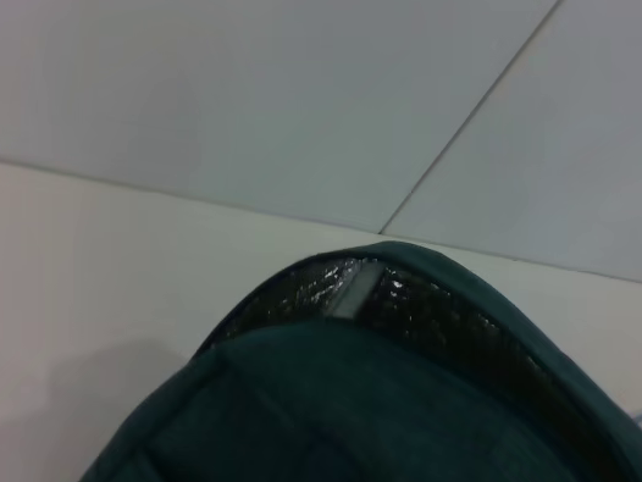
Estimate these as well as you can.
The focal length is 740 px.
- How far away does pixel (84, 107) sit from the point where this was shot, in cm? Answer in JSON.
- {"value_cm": 44}
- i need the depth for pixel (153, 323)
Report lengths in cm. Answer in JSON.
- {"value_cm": 42}
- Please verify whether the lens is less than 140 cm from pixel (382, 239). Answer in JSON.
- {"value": true}
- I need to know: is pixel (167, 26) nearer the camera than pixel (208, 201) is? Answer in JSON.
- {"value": true}
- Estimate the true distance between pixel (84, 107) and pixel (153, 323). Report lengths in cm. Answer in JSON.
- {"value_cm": 13}
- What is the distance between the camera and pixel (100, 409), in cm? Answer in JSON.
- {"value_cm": 37}
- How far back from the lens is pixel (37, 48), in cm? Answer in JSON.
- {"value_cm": 40}
